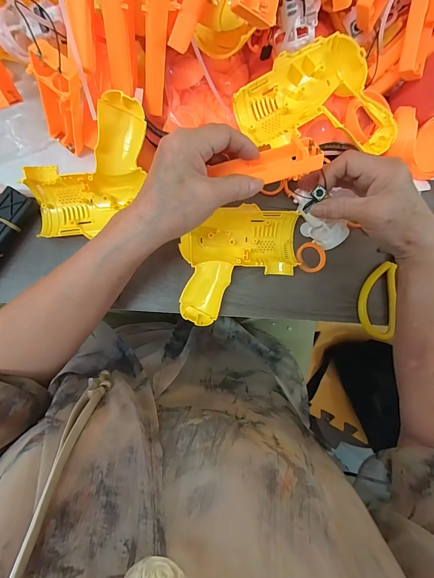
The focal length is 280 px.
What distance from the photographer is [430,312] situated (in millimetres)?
250

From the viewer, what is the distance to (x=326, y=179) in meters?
0.265

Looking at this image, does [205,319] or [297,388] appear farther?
[297,388]

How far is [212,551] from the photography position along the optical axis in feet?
0.487

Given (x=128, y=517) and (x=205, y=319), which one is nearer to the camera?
(x=128, y=517)

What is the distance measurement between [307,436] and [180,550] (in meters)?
0.153

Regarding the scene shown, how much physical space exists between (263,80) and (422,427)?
1.197 ft

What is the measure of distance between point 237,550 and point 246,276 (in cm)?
23.7

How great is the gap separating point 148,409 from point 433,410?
0.814 feet

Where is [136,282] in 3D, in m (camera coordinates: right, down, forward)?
(-0.091, -0.008, 0.321)

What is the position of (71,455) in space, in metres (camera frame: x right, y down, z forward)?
(-0.088, 0.101, 0.172)

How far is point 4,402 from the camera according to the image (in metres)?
0.212

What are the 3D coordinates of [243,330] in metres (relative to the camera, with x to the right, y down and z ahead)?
(0.043, 0.067, 0.463)

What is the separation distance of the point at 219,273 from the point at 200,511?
208 mm

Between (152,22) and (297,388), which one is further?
(297,388)

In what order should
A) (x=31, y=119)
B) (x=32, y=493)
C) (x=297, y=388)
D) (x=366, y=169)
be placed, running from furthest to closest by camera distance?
(x=297, y=388) → (x=31, y=119) → (x=366, y=169) → (x=32, y=493)

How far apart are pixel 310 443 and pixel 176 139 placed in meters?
0.269

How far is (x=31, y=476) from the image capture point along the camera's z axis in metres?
0.156

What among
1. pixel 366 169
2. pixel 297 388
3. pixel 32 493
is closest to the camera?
pixel 32 493

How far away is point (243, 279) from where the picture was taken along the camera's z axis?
328 millimetres

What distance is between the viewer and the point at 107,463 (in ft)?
0.560

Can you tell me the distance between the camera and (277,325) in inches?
19.96

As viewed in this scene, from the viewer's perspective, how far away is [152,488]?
166 mm
